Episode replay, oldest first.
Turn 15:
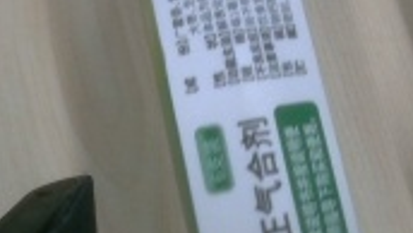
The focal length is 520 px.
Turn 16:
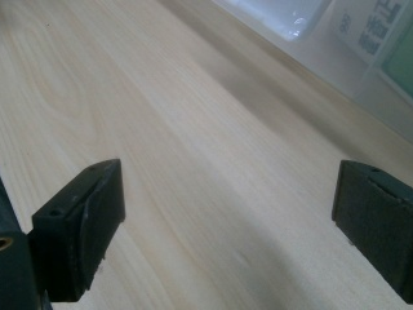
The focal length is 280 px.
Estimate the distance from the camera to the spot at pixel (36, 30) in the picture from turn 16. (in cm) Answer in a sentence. The spot at pixel (36, 30) in the picture from turn 16 lies at roughly 25.2 cm from the camera.
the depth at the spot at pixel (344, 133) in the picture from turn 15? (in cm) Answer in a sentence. The range from the camera to the spot at pixel (344, 133) in the picture from turn 15 is 18.7 cm.
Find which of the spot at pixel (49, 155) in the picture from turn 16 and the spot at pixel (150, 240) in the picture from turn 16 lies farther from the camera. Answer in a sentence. Between the spot at pixel (49, 155) in the picture from turn 16 and the spot at pixel (150, 240) in the picture from turn 16, the object deeper in the scene is the spot at pixel (49, 155) in the picture from turn 16.
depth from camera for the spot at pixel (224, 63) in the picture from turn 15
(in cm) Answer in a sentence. From the lens, the spot at pixel (224, 63) in the picture from turn 15 is about 9.0 cm away.
